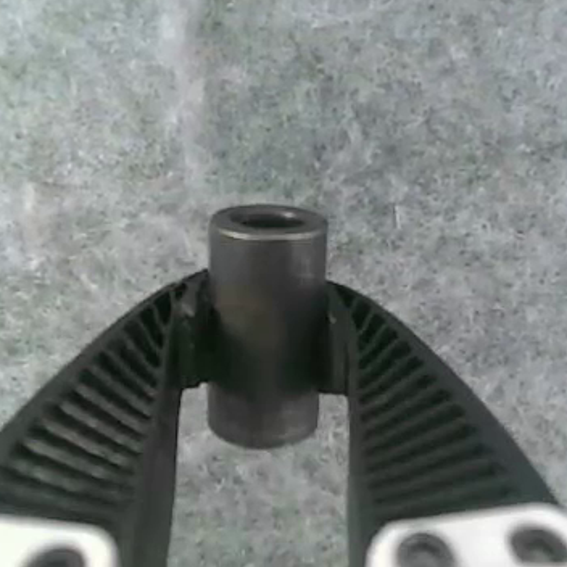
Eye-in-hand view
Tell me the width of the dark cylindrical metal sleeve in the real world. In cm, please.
1.9 cm
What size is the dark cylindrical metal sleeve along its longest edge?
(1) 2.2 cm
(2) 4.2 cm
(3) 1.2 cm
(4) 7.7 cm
(2)
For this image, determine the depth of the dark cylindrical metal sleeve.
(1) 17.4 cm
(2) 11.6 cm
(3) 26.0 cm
(2)
